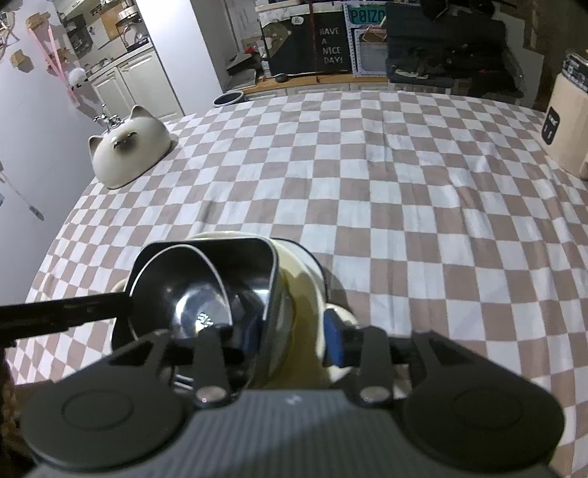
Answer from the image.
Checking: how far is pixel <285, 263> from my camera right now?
22.1 cm

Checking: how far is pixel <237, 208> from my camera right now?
36.0 cm

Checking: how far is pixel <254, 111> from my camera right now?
53.1 cm

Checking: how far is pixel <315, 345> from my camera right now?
17.9 cm

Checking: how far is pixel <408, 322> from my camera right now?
22.9 cm

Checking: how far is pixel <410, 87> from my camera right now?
141.7 cm

